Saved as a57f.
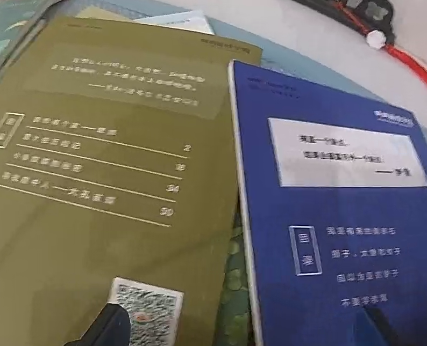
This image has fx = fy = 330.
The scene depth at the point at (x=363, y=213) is 17 cm.
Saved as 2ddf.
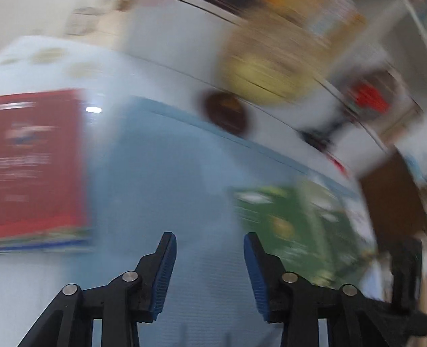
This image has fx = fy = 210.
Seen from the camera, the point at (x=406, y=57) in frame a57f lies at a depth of 31 cm.
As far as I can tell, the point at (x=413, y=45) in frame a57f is 32 cm from the camera.
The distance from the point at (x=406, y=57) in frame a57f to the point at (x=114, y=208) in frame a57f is 34 cm.
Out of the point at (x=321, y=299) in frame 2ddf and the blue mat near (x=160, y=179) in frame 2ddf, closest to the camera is the point at (x=321, y=299) in frame 2ddf.
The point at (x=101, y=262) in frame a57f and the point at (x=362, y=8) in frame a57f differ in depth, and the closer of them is the point at (x=101, y=262) in frame a57f.
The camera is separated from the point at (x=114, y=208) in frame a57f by 14 cm.
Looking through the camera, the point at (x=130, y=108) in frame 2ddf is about 30 cm away.
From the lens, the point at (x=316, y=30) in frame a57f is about 31 cm away.
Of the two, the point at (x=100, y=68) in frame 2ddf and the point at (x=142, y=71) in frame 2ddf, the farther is the point at (x=142, y=71) in frame 2ddf.
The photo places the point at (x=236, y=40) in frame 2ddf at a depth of 26 cm.
